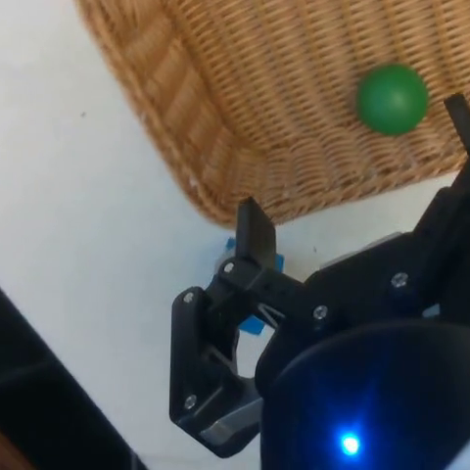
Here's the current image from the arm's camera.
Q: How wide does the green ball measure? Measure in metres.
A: About 0.043 metres across.
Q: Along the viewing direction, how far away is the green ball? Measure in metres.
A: It's about 0.352 metres away.
